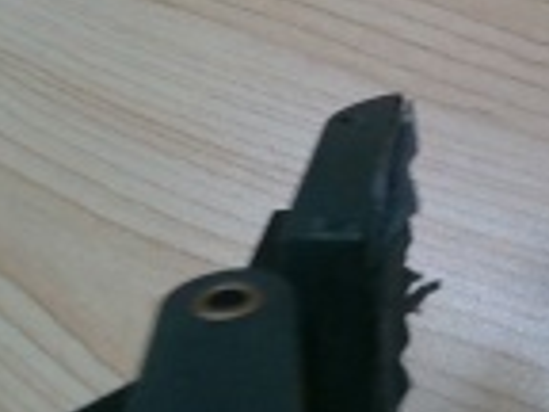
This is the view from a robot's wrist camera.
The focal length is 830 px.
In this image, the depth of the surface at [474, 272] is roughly 0.133 m.
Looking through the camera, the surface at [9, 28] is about 0.218 m away.
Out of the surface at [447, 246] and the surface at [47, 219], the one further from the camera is the surface at [47, 219].
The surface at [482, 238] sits 0.135 m from the camera.
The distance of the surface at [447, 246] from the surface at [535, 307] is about 0.019 m.
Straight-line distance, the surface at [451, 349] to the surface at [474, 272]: 0.013 m.
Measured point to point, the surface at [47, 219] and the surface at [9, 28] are 0.064 m apart.
